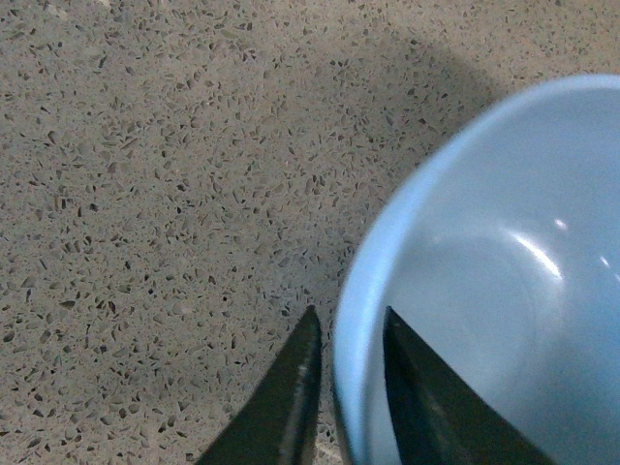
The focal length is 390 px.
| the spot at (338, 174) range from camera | 0.132 m |
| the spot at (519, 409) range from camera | 0.128 m |
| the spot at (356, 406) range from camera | 0.072 m |
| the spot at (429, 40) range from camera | 0.150 m |
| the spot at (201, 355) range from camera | 0.113 m |
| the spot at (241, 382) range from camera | 0.115 m |
